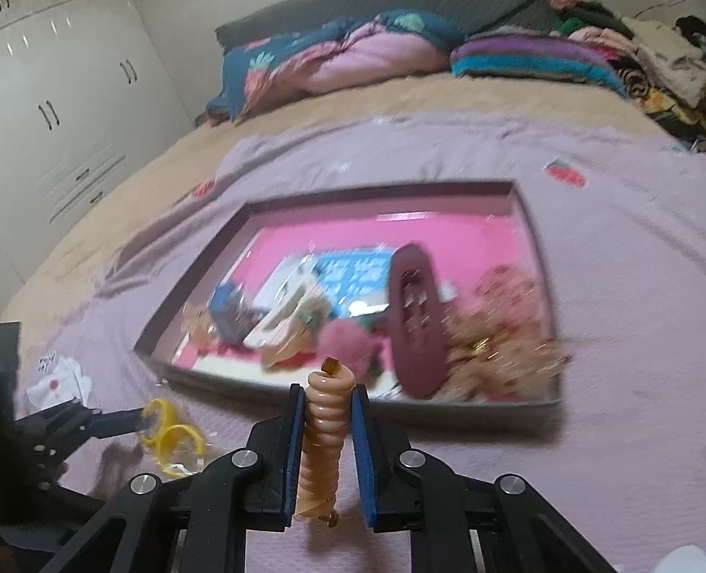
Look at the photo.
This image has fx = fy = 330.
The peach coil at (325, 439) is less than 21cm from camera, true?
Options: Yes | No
Yes

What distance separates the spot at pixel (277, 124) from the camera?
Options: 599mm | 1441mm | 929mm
929mm

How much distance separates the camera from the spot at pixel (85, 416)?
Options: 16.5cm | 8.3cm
16.5cm

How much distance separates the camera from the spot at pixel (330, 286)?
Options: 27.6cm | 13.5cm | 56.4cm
27.6cm

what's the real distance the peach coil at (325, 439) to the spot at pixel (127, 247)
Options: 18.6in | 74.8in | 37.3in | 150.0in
18.6in

